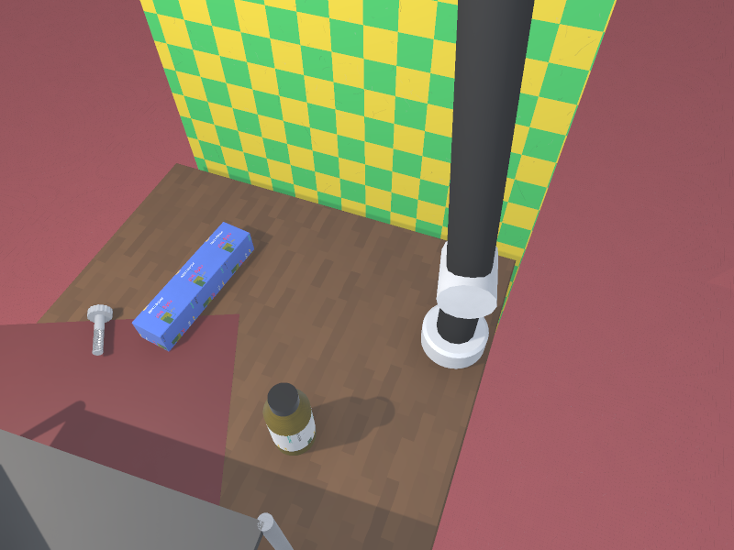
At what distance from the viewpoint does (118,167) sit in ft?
6.095

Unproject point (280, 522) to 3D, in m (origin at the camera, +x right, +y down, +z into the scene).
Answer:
(-0.089, 0.254, 0.554)

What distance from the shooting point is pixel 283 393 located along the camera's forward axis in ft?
1.730

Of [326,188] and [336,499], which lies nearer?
[336,499]

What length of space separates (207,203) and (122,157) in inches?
49.83

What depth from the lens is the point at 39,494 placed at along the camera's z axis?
0.367m

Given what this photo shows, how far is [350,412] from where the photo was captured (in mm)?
624

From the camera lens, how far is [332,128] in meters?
0.766

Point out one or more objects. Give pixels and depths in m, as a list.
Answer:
- bottle (289, 419): 0.531 m
- box (194, 286): 0.685 m
- bolt (99, 322): 0.675 m

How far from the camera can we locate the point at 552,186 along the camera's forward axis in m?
1.787

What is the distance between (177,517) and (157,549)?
0.021 meters

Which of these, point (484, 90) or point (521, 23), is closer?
point (521, 23)

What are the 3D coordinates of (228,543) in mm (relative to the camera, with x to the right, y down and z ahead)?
(-89, 173, 349)

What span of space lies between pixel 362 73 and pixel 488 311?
1.114ft

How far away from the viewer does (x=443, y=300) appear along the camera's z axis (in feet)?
1.806

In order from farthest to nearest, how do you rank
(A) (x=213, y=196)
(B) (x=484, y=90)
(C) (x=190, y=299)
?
(A) (x=213, y=196) → (C) (x=190, y=299) → (B) (x=484, y=90)

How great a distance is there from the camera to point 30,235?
1.679 m

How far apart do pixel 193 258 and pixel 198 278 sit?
34 mm
